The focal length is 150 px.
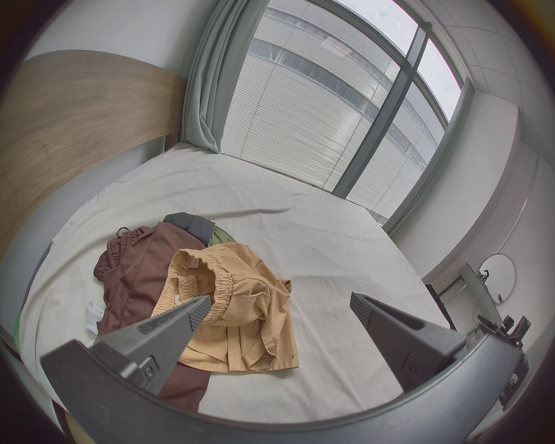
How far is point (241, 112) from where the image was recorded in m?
0.965

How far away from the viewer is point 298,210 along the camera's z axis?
2.695 feet

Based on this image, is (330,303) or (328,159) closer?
(330,303)

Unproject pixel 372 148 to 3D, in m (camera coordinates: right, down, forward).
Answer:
(0.923, -0.711, 1.205)

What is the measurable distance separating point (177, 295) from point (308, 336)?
1.046ft

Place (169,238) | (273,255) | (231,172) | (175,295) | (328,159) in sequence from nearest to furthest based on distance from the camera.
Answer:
(175,295) → (169,238) → (273,255) → (231,172) → (328,159)

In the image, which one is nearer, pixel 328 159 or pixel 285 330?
pixel 285 330

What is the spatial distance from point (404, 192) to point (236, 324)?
227.4cm

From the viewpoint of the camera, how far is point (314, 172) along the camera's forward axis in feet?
4.548

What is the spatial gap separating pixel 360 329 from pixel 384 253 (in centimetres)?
70.5

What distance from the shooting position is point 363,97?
0.993 meters

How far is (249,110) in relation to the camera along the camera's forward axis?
38.12 inches

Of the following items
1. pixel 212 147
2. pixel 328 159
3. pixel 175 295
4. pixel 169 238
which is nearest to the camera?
pixel 175 295

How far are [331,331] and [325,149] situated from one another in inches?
54.18

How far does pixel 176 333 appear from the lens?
0.053 metres

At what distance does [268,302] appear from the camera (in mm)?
291

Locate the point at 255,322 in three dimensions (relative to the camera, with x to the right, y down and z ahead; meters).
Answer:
(-0.045, 0.214, 0.281)

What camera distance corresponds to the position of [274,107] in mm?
982

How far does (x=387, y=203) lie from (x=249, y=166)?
172.5 centimetres

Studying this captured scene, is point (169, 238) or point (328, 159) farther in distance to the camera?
point (328, 159)

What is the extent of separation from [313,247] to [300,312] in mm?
300

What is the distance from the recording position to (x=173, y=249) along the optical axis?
0.292 metres

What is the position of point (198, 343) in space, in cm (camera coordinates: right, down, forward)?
(-13.6, 21.1, 19.5)
